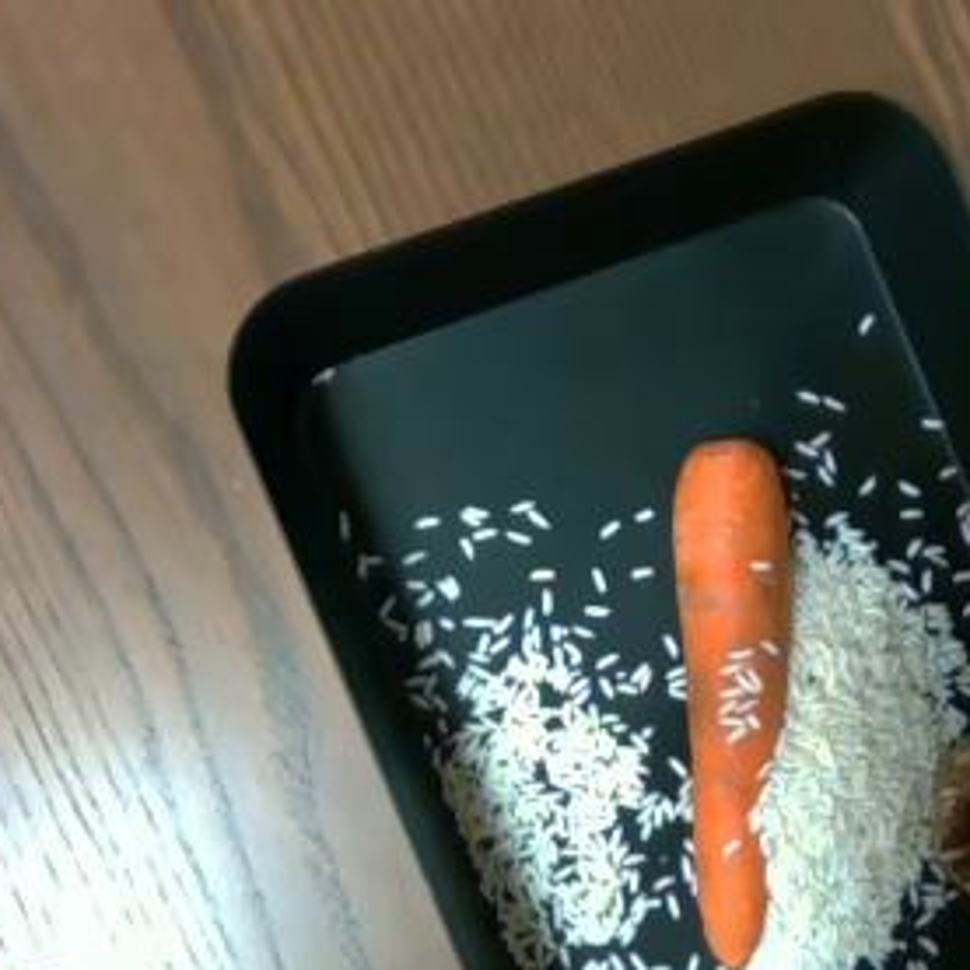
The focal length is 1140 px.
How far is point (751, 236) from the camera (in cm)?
31.6
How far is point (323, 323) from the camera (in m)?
0.282
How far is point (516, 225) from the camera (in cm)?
28.2
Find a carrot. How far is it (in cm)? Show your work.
Pixel: (726, 684)
Edge pixels: (731, 442), (731, 968)
Size in the image = 968 - 442 = 526 px
True size ≈ 13.6 cm
Depth = focal length × true size / size in the image = 1140 × 13.6 / 526 = 29.5 cm
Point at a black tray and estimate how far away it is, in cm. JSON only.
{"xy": [288, 369], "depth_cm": 28.9}
